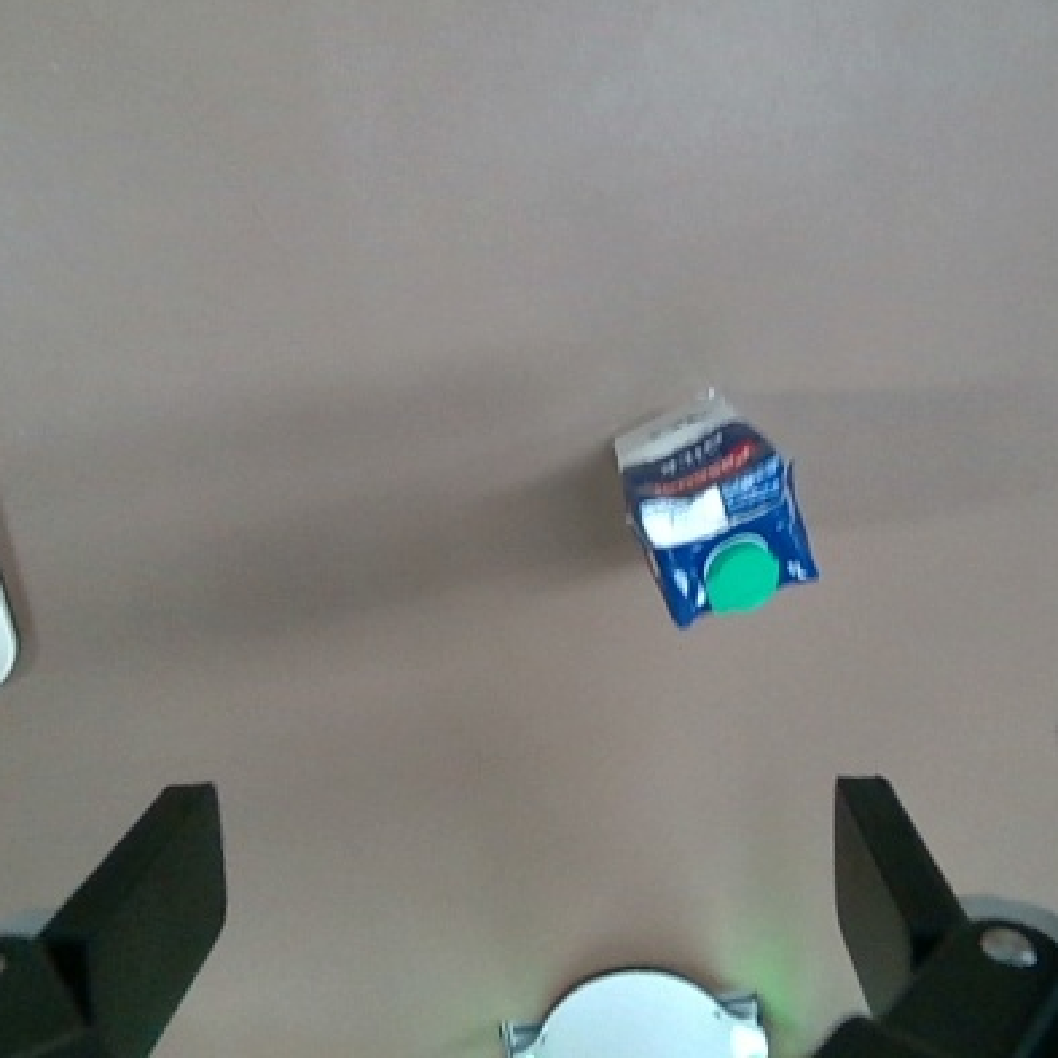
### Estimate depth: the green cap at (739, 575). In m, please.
0.457 m

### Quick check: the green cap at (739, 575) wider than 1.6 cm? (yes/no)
yes

